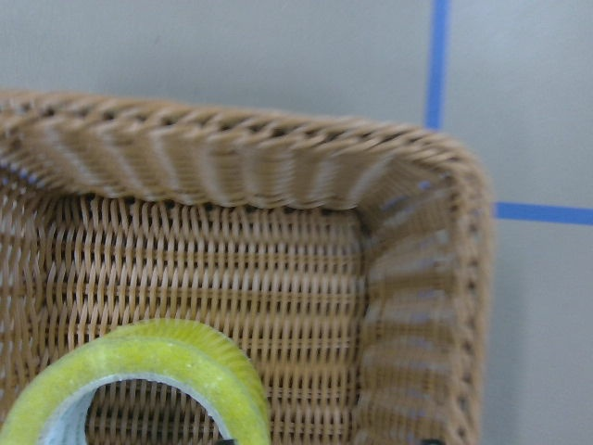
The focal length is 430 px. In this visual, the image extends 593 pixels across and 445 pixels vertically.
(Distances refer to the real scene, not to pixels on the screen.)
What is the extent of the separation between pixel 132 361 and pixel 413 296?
0.132 metres

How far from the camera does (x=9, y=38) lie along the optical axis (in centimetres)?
24.1

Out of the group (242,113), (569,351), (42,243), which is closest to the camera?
(242,113)

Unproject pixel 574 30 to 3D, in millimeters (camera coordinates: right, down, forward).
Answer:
(169, -118, 260)

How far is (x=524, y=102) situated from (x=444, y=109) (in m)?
0.050

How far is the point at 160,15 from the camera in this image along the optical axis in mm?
246

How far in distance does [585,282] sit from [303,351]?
0.567 ft

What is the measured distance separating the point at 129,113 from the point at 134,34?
4.02 inches

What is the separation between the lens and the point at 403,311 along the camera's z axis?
218mm

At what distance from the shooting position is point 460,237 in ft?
0.610

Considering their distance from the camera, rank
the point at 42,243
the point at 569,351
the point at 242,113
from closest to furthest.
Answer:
the point at 242,113 < the point at 42,243 < the point at 569,351

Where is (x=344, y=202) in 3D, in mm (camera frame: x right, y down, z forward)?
(26, -12, 238)

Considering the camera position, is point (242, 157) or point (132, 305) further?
point (132, 305)

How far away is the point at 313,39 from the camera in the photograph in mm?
251

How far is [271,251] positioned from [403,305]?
3.02 inches

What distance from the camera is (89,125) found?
0.171 metres

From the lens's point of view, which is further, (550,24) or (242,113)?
(550,24)

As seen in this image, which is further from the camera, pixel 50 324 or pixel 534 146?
pixel 534 146

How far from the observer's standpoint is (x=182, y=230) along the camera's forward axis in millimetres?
239

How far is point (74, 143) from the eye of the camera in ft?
0.606

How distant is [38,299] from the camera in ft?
0.755

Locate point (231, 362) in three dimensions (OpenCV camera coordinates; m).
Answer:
(-0.031, 0.066, 0.206)

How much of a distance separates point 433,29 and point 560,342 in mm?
200
